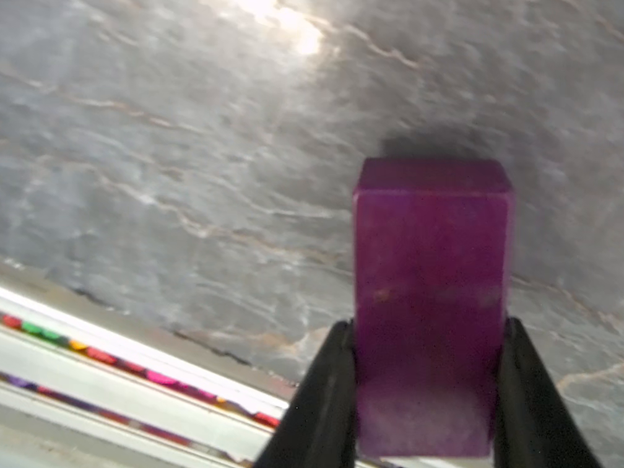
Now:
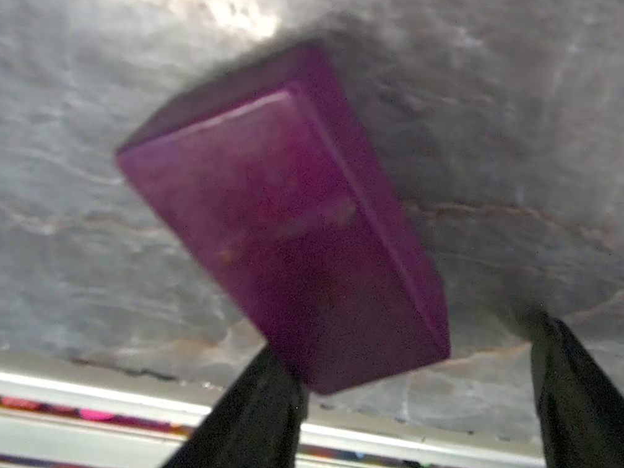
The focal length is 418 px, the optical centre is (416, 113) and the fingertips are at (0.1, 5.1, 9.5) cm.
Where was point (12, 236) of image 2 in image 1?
[173, 233]
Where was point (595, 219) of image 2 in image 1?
[612, 307]
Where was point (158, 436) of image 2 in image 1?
[205, 407]
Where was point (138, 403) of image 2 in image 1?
[203, 376]
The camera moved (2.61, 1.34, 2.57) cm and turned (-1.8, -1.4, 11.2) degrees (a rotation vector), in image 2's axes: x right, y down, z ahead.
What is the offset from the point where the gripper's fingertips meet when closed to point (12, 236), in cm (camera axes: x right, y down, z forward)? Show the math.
Same point in image 1: (173, 233)
Lens distortion: small
Without the rotation = (173, 233) rotated by (1.8, 1.4, -11.2) degrees = (215, 260)
Shift in x = 215 - 12 = 203 px
Pixels from centre = 215 - 416 = -201 px
Depth = (focal length * move right - pixels from centre * move ahead) / shift = (418 * 2.61 - (-201) * 2.57) / 203 = (1090.98 - (-516.57)) / 203 = 1607.55 / 203 = 7.9 cm
Right of the camera = (x - centre x) * depth / focal length = (12 - 416) * 7.9 / 418 = -7.6 cm
Down from the camera = (y - centre y) * depth / focal length = (236 - 113) * 7.9 / 418 = 2.3 cm
From the fingertips = (right, down, depth) - fingertips = (-7.6, 2.3, 7.9) - (0.1, 5.1, 9.5) = (-7.7, -2.8, -1.6) cm
Between the fingers? no
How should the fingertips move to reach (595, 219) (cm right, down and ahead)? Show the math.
Same point in image 1: (612, 307)
Lens distortion: small
Without the rotation = (612, 307) rotated by (1.8, 1.4, -11.2) degrees = (655, 251)
Shift in x = 655 - 595 = 60 px
Pixels from centre = 655 - 416 = 239 px
Depth = (focal length * move right - pixels from centre * move ahead) / shift = (418 * 2.61 - 239 * 2.57) / 60 = (1090.98 - 614.23) / 60 = 476.75 / 60 = 7.9 cm
Right of the camera = (x - centre x) * depth / focal length = (595 - 416) * 7.9 / 418 = 3.4 cm
Down from the camera = (y - centre y) * depth / focal length = (219 - 113) * 7.9 / 418 = 2.0 cm
From the fingertips = (right, down, depth) - fingertips = (3.4, 2.0, 7.9) - (0.1, 5.1, 9.5) = (3.3, -3.1, -1.6) cm
Between the fingers? no
